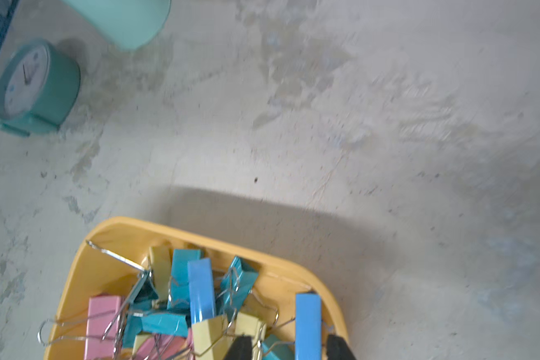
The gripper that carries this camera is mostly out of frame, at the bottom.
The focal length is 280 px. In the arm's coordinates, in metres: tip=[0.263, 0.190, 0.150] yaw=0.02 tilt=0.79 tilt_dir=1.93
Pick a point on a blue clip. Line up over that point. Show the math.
Blue clip: at (308, 301)
Going straight down, the gripper lands at: (331, 324)
Offset right in the picture ~ -0.020 m
Offset up in the picture ~ 0.010 m
Picture right, in the arm's axes = (cos(yaw), sin(yaw)) = (cos(0.02), sin(0.02)) = (1.000, 0.020)
Picture up, in the arm's axes = (-sin(yaw), cos(yaw)) = (-0.020, 1.000)
Move = offset right * picture right + offset up * picture up = -0.020 * (1.000, 0.020) + 0.010 * (-0.020, 1.000) = (-0.020, 0.010) m
Target = tip + move = (0.263, 0.190) + (-0.020, 0.010) = (0.243, 0.200) m
Length of the move = sqrt((-0.020)**2 + 0.010**2) = 0.022 m
Lined up already (within 0.02 m)? 0.022 >= 0.02, so no
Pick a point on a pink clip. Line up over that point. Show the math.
Pink clip: at (105, 305)
Going straight down, the gripper lands at: (331, 324)
Offset right in the picture ~ -0.214 m
Offset up in the picture ~ 0.001 m
Picture right, in the arm's axes = (cos(yaw), sin(yaw)) = (cos(0.02), sin(0.02)) = (1.000, 0.020)
Picture up, in the arm's axes = (-sin(yaw), cos(yaw)) = (-0.020, 1.000)
Move = offset right * picture right + offset up * picture up = -0.214 * (1.000, 0.020) + 0.001 * (-0.020, 1.000) = (-0.214, -0.003) m
Target = tip + move = (0.263, 0.190) + (-0.214, -0.003) = (0.049, 0.187) m
Length of the move = sqrt((-0.214)**2 + (-0.003)**2) = 0.214 m
Lined up already (within 0.02 m)? 0.214 >= 0.02, so no
